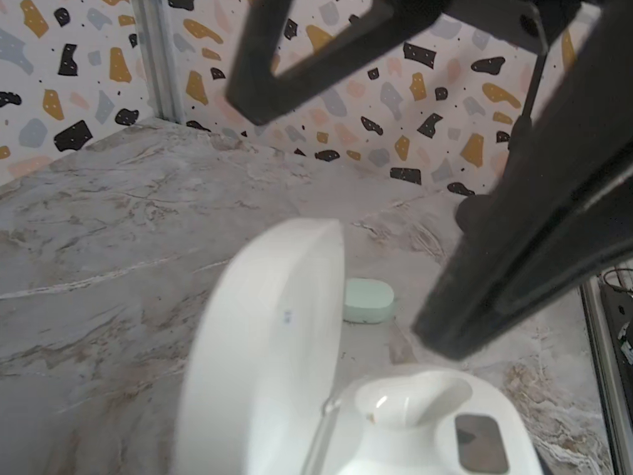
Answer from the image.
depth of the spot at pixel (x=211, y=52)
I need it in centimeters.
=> 76.9 centimeters
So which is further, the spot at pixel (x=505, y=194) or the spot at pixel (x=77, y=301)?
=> the spot at pixel (x=77, y=301)
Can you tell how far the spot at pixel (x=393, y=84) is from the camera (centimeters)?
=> 66.6 centimeters
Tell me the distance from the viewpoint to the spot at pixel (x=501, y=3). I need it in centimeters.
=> 11.2 centimeters
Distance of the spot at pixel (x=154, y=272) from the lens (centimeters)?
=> 48.8 centimeters
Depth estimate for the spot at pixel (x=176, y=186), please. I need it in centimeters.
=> 62.4 centimeters
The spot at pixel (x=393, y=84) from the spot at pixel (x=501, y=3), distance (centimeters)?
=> 58.2 centimeters
